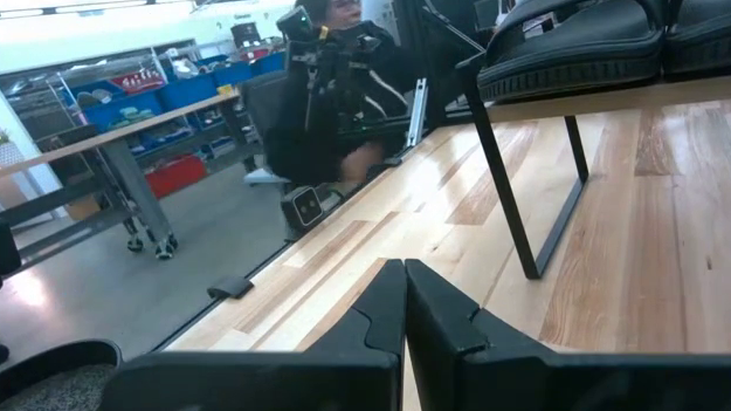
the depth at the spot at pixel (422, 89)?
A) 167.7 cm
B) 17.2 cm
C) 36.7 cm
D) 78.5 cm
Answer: D
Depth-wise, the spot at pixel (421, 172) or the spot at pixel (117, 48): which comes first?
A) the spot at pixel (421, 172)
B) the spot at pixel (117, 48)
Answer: A
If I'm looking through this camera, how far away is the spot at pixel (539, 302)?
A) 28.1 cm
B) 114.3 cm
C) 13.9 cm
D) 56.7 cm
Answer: A
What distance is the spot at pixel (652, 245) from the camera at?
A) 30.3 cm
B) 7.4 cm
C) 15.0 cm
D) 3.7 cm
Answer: A
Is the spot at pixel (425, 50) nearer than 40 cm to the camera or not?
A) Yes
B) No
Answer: B
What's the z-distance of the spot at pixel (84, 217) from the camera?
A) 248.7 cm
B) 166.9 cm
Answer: A
